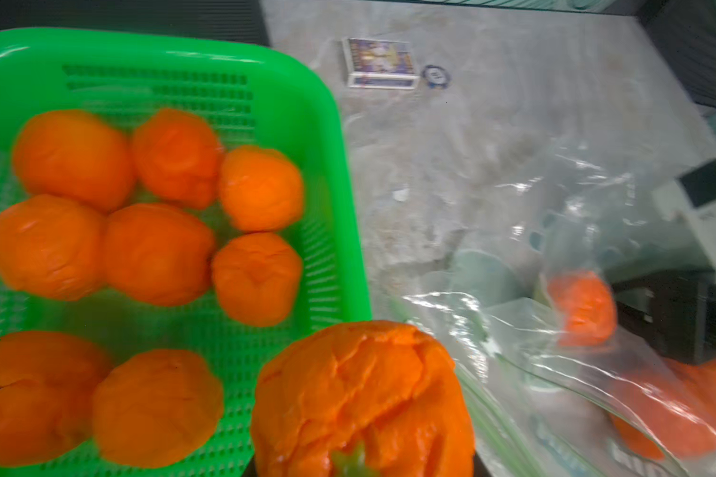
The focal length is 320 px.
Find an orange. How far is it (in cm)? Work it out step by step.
Position in the image: (359, 401)
Edge pixels: (251, 433), (473, 433)
Size in pixels = 473 - 251 = 222 px
Real size ≈ 5.3 cm
Distance = focal length * real size / size in pixels = 320 * 5.3 / 222 = 7.6 cm
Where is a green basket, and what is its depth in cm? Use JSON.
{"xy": [106, 42], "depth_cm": 21.6}
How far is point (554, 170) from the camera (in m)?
0.40
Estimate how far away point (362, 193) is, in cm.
33.5
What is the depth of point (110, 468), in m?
0.21
